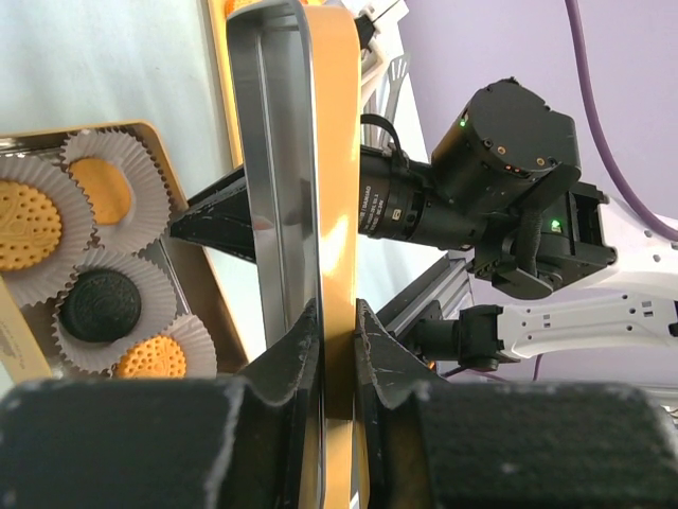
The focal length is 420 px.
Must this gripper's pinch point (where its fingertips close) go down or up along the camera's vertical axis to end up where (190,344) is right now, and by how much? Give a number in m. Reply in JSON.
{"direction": "down", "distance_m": 0.042}

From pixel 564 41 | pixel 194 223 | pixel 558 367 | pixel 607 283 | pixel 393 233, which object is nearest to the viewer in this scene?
pixel 194 223

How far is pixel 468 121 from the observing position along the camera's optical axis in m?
0.21

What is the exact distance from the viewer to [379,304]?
1.885 ft

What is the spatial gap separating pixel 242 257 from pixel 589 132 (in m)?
0.72

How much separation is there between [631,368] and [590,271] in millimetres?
678

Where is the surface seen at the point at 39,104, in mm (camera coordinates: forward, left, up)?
(251, 186, 94)

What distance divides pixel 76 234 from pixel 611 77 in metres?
0.82

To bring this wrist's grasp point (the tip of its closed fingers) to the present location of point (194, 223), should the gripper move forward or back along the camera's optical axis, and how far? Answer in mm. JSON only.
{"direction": "forward", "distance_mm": 114}

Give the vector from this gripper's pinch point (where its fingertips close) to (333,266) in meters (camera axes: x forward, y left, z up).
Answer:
(-0.050, 0.000, 0.016)

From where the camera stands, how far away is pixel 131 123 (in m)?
0.25

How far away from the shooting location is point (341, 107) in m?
0.09

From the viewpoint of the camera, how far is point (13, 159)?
0.696ft

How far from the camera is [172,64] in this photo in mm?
334

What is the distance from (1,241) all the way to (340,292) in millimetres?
210

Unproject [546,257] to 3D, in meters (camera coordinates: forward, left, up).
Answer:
(0.276, -0.136, 0.000)

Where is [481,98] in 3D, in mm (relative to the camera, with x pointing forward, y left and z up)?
(215, -73, 83)

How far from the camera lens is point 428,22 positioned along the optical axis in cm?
80.3

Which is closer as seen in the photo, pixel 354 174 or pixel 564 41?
pixel 354 174

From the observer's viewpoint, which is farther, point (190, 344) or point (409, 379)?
point (190, 344)

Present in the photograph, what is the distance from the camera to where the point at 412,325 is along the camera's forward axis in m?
0.63

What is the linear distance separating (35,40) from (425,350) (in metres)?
0.56

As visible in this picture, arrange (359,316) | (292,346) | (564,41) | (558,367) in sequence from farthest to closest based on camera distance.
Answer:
1. (558,367)
2. (564,41)
3. (359,316)
4. (292,346)

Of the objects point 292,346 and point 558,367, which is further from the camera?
point 558,367

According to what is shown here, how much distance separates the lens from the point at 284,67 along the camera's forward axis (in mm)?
129

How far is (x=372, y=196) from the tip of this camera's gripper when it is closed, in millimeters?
130

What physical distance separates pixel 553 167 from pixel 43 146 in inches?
10.80
